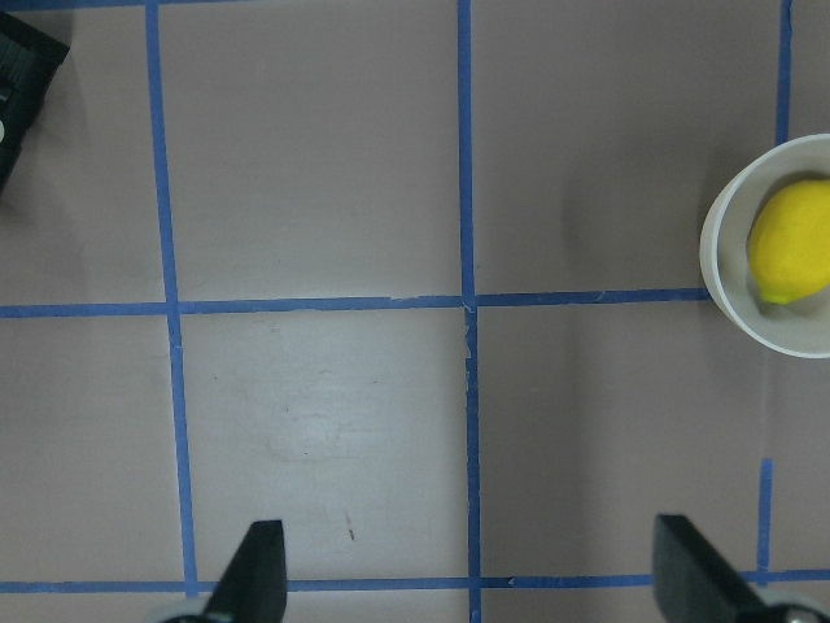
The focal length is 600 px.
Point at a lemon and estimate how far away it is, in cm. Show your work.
Pixel: (791, 230)
Endpoints: (789, 186), (789, 303)
Size in pixels = 303 - 186 = 117 px
Physical size ≈ 8.4 cm
Depth = focal length * physical size / size in pixels = 600 * 8.4 / 117 = 43.1 cm
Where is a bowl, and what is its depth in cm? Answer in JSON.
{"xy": [794, 330], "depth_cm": 45.4}
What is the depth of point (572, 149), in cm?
46.9
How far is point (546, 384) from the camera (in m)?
0.491
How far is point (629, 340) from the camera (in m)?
0.485
